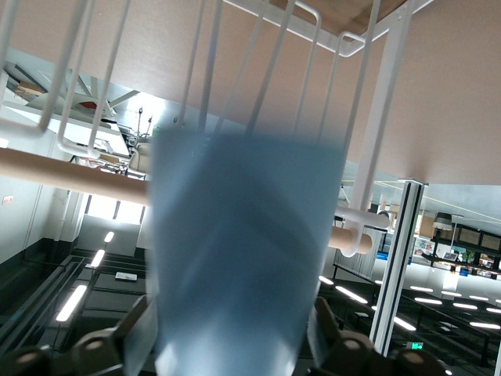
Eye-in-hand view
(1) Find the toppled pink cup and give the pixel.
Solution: This photo doesn't show any toppled pink cup.
